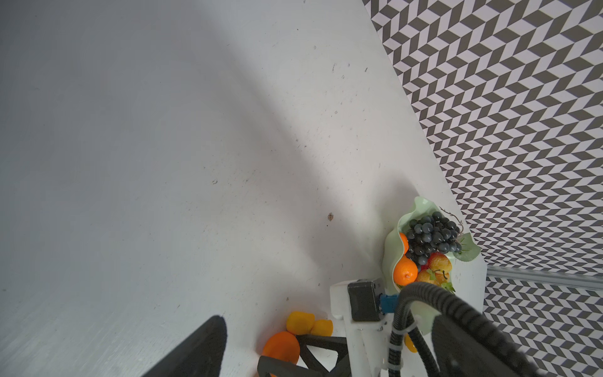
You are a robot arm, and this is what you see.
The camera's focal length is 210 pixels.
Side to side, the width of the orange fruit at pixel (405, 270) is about 3.6 centimeters.
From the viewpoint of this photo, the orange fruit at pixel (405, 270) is 33.4 centimeters away.
